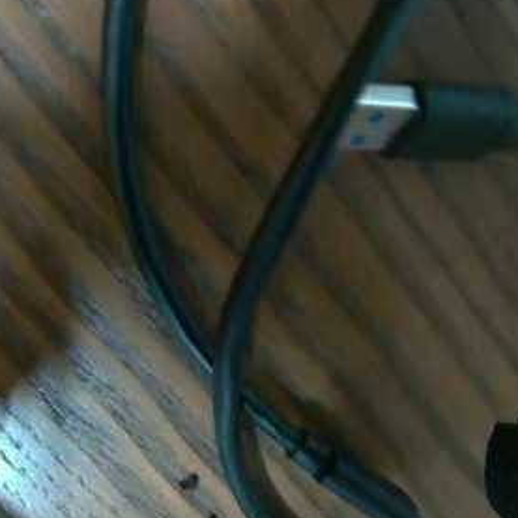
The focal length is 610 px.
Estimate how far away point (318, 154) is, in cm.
10.2
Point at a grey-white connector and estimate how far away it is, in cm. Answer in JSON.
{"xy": [386, 105], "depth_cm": 10.0}
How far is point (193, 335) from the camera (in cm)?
10.8
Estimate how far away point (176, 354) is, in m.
0.110
